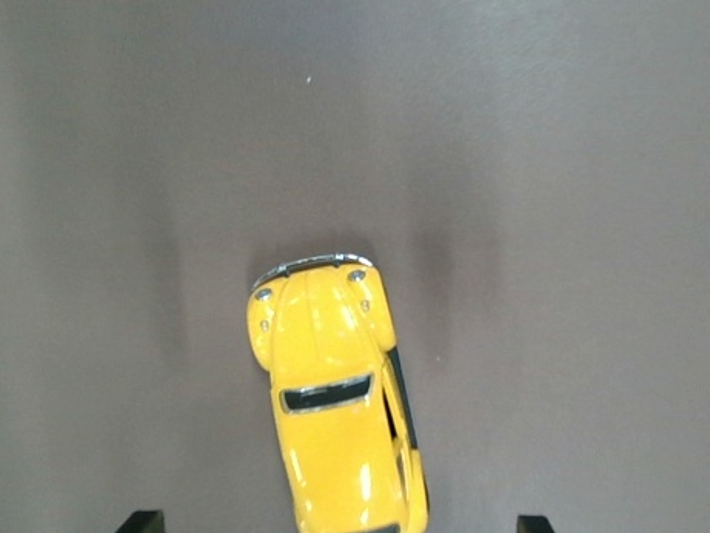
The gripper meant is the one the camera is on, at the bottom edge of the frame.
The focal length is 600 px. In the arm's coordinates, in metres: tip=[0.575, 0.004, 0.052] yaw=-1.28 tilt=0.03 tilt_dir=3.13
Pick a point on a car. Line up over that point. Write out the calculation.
Car: at (339, 427)
Going straight down, the gripper lands at: (350, 494)
Offset right in the picture ≈ -0.003 m
Offset up in the picture ≈ 0.022 m
Picture right, in the arm's axes = (cos(yaw), sin(yaw)) = (cos(-1.28), sin(-1.28)) = (0.287, -0.958)
Picture up, in the arm's axes = (-sin(yaw), cos(yaw)) = (0.958, 0.287)
Move = offset right × picture right + offset up × picture up = -0.003 × (0.287, -0.958) + 0.022 × (0.958, 0.287) = (0.020, 0.009) m
Target = tip + move = (0.575, 0.004) + (0.020, 0.009) = (0.595, 0.013) m
Length of the move = √(0.020² + 0.009²) = 0.022 m
Lined up before the move (within 0.02 m)? 0.022 ≥ 0.02, so no
